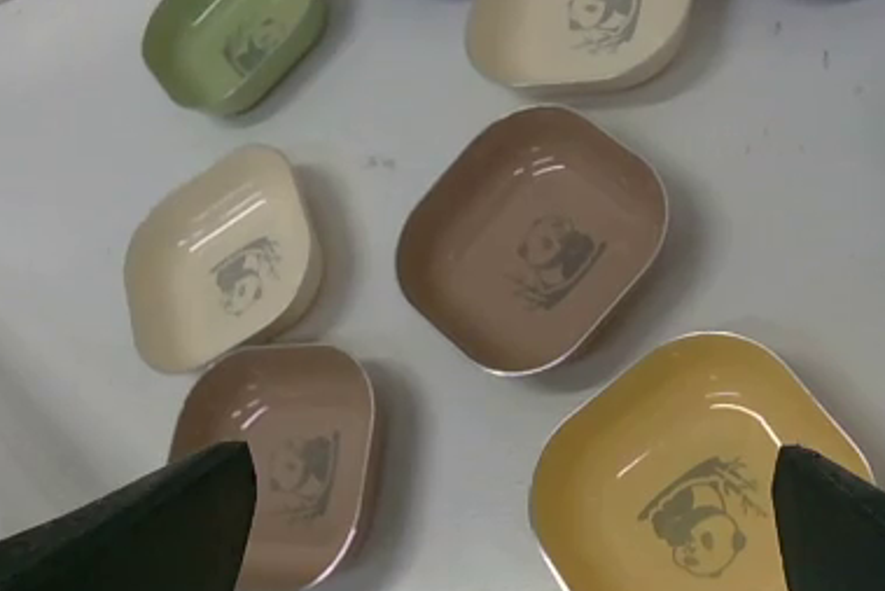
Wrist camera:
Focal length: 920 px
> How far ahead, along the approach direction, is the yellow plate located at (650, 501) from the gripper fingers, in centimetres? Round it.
16
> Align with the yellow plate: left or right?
right
